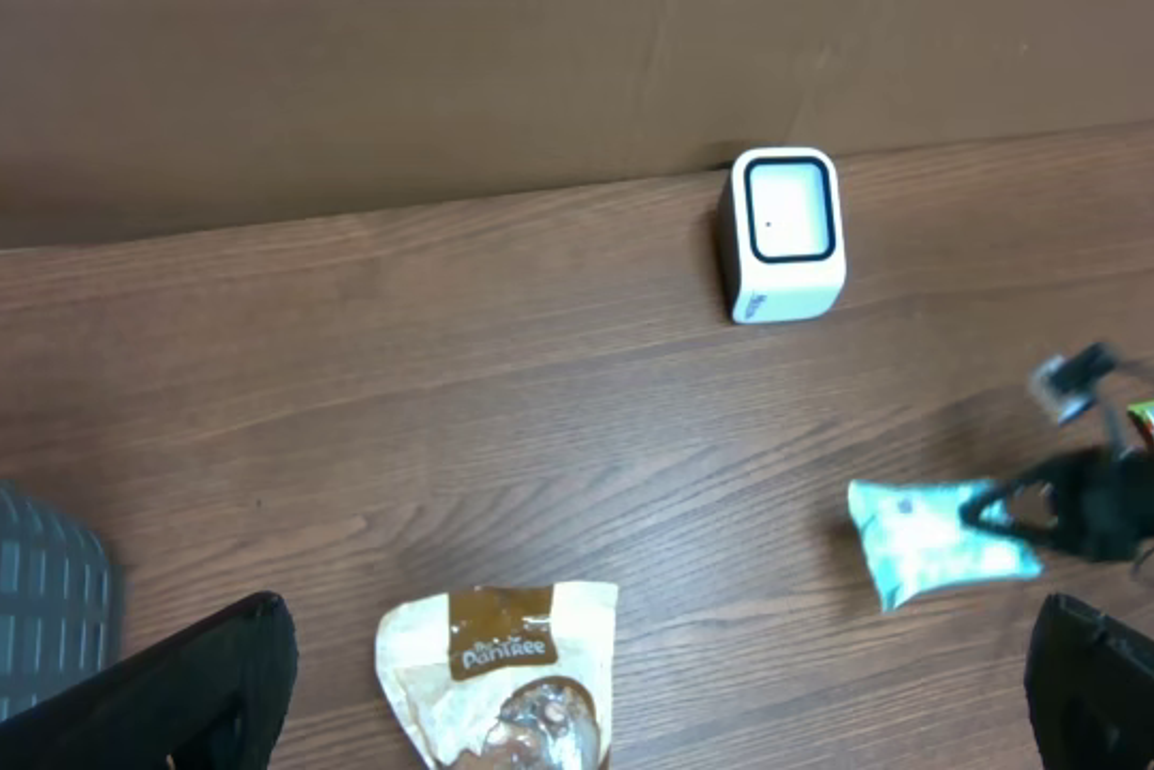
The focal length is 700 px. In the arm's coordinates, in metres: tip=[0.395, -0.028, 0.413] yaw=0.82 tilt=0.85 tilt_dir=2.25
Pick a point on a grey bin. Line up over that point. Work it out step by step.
Grey bin: pixel (41, 578)
Where the gripper would land: (550, 658)
Gap right in the picture: about -0.270 m
Gap up in the picture: about 0.034 m
Picture right, in the arm's axes = (cos(yaw), sin(yaw)) = (cos(0.82), sin(0.82)) = (0.682, 0.731)
Picture up, in the arm's axes = (-sin(yaw), cos(yaw)) = (-0.731, 0.682)
Move = gap right * picture right + gap up * picture up = -0.270 * (0.682, 0.731) + 0.034 * (-0.731, 0.682) = (-0.209, -0.174) m
Target = tip + move = (0.395, -0.028) + (-0.209, -0.174) = (0.186, -0.202) m
Length of the move = sqrt((-0.209)^2 + (-0.174)^2) = 0.272 m
Lined up already (within 0.02 m)? 0.272 >= 0.02, so no
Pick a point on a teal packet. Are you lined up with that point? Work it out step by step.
Teal packet: pixel (930, 552)
Where the gripper would land: (550, 658)
Gap right in the picture: about 0.259 m
Gap up in the picture: about 0.072 m
Picture right, in the arm's axes = (cos(yaw), sin(yaw)) = (cos(0.82), sin(0.82)) = (0.682, 0.731)
Picture up, in the arm's axes = (-sin(yaw), cos(yaw)) = (-0.731, 0.682)
Move = gap right * picture right + gap up * picture up = 0.259 * (0.682, 0.731) + 0.072 * (-0.731, 0.682) = (0.124, 0.238) m
Target = tip + move = (0.395, -0.028) + (0.124, 0.238) = (0.519, 0.210) m
Length of the move = sqrt(0.124^2 + 0.238^2) = 0.268 m
Lined up (within 0.02 m)? 0.268 >= 0.02, so no
